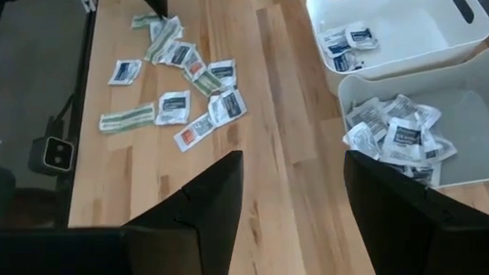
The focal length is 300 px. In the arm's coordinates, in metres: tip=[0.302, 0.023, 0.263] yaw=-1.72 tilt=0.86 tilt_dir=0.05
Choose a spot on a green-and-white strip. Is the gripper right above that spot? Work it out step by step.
Green-and-white strip: pixel (117, 122)
Going straight down, the gripper lands at: (330, 231)
Error right in the picture ≈ -0.315 m
Error up in the picture ≈ 0.161 m
Picture right, in the arm's axes = (cos(yaw), sin(yaw)) = (cos(-1.72), sin(-1.72)) = (-0.149, -0.989)
Picture up, in the arm's axes = (-sin(yaw), cos(yaw)) = (0.989, -0.149)
Move = error right × picture right + error up × picture up = -0.315 × (-0.149, -0.989) + 0.161 × (0.989, -0.149) = (0.206, 0.288) m
Goal = tip + move = (0.302, 0.023) + (0.206, 0.288) = (0.508, 0.311) m
Length of the move = √(0.206² + 0.288²) = 0.354 m
Lined up (within 0.02 m)? 0.354 ≥ 0.02, so no
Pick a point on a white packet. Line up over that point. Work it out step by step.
White packet: pixel (174, 100)
Going straight down, the gripper lands at: (330, 231)
Error right in the picture ≈ -0.221 m
Error up in the picture ≈ 0.191 m
Picture right, in the arm's axes = (cos(yaw), sin(yaw)) = (cos(-1.72), sin(-1.72)) = (-0.149, -0.989)
Picture up, in the arm's axes = (-sin(yaw), cos(yaw)) = (0.989, -0.149)
Move = error right × picture right + error up × picture up = -0.221 × (-0.149, -0.989) + 0.191 × (0.989, -0.149) = (0.222, 0.190) m
Goal = tip + move = (0.302, 0.023) + (0.222, 0.190) = (0.524, 0.213) m
Length of the move = √(0.222² + 0.190²) = 0.292 m
Lined up to begin with (within 0.02 m)? 0.292 ≥ 0.02, so no
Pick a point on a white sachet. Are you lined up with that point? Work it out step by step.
White sachet: pixel (226, 106)
Going straight down, the gripper lands at: (330, 231)
Error right in the picture ≈ -0.135 m
Error up in the picture ≈ 0.174 m
Picture right, in the arm's axes = (cos(yaw), sin(yaw)) = (cos(-1.72), sin(-1.72)) = (-0.149, -0.989)
Picture up, in the arm's axes = (-sin(yaw), cos(yaw)) = (0.989, -0.149)
Move = error right × picture right + error up × picture up = -0.135 × (-0.149, -0.989) + 0.174 × (0.989, -0.149) = (0.192, 0.108) m
Goal = tip + move = (0.302, 0.023) + (0.192, 0.108) = (0.494, 0.131) m
Length of the move = √(0.192² + 0.108²) = 0.220 m
Lined up (within 0.02 m)? 0.220 ≥ 0.02, so no
